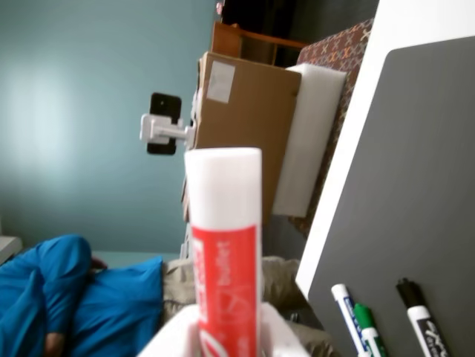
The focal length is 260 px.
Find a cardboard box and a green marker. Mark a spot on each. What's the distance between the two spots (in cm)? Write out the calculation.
Cardboard box: at (246, 108), depth ~ 55.4 cm
Green marker: at (361, 312), depth ~ 29.9 cm
Gap in the image plane ~ 33.2 cm
Depth gap = 55.4 - 29.9 = 25.5 cm
Distance = sqrt(gap in the image plane**2 + depth gap**2) = sqrt(33.2**2 + 25.5**2) = 41.9 cm
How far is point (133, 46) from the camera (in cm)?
228.8
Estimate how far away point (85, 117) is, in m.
2.43
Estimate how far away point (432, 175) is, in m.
0.25
